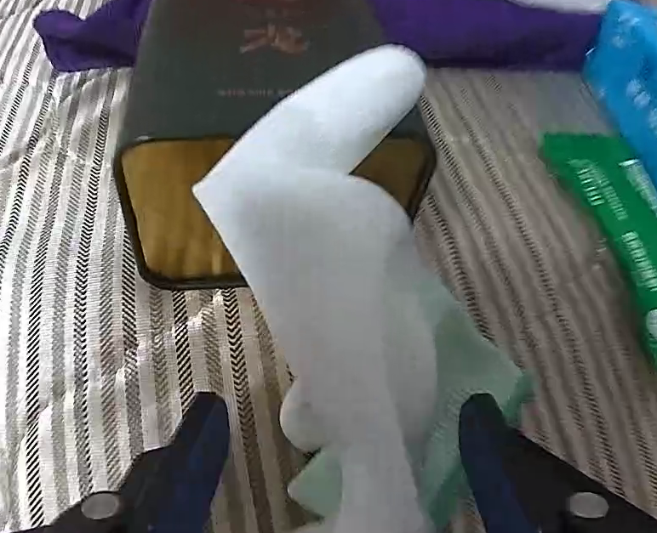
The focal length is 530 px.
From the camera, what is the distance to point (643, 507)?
13.6cm

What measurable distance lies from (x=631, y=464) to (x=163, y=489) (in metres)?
0.147

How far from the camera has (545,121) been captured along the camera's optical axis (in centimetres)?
24.0

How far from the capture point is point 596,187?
0.676ft

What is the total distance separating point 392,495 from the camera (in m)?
0.101

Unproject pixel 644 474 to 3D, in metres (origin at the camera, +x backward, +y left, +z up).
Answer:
(-0.143, -0.106, -0.070)

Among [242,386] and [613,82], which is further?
[613,82]

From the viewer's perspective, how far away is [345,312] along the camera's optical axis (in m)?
0.104

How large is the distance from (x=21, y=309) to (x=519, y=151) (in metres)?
0.210

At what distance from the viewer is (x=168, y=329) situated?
0.152 m

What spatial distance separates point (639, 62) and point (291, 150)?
0.708ft

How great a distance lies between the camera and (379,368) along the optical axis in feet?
0.342

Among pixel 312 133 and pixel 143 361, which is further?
pixel 143 361

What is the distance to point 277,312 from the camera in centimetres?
10.6

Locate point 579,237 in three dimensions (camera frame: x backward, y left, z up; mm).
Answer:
(-197, -103, 12)

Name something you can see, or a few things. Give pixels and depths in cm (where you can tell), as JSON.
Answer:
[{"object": "green scarf", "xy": [475, 378]}, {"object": "dark box", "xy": [259, 90], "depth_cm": 12.2}]

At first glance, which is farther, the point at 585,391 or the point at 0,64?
the point at 0,64

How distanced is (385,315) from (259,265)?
0.090 ft
